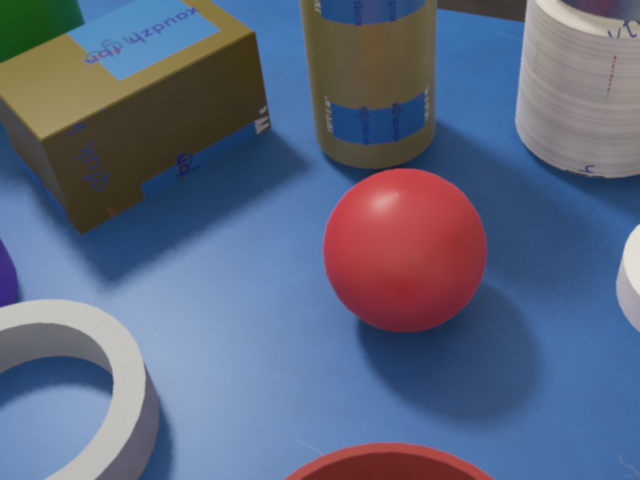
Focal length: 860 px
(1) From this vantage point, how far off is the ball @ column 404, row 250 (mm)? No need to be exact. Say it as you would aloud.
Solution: Three hundred twenty-one millimetres
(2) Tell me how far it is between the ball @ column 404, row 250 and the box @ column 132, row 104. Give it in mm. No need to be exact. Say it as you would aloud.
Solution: One hundred fifty-six millimetres
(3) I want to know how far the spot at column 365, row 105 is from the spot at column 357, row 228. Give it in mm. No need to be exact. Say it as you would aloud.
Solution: Ninety-two millimetres
